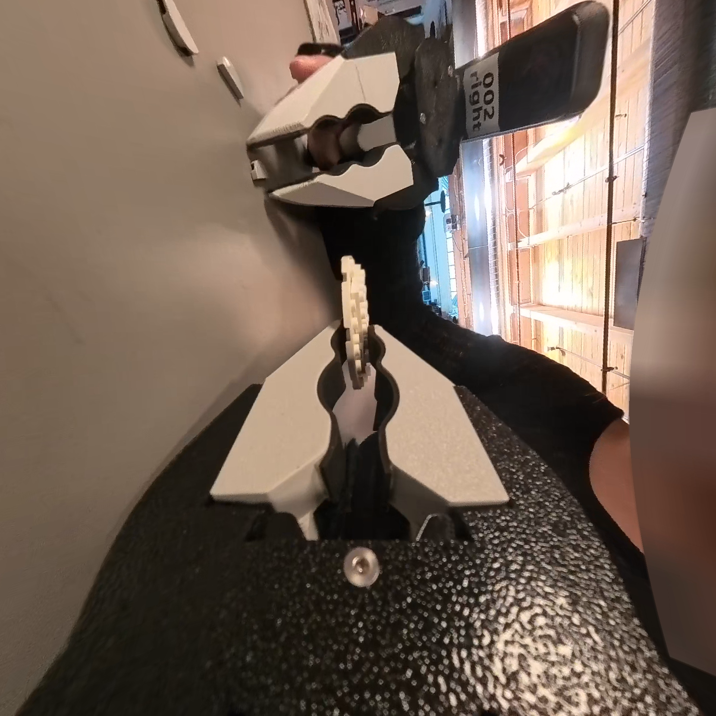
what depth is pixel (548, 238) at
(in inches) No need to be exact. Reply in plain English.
Pixel (548, 238) is at a depth of 176 in.

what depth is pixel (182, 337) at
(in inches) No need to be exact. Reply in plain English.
Pixel (182, 337) is at a depth of 3 in.

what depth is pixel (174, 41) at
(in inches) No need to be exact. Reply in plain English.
Pixel (174, 41) is at a depth of 4 in.

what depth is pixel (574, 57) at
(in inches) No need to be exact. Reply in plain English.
Pixel (574, 57) is at a depth of 6 in.

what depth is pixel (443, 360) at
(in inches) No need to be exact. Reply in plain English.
Pixel (443, 360) is at a depth of 14 in.

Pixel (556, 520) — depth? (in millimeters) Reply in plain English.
The depth of pixel (556, 520) is 60 mm.

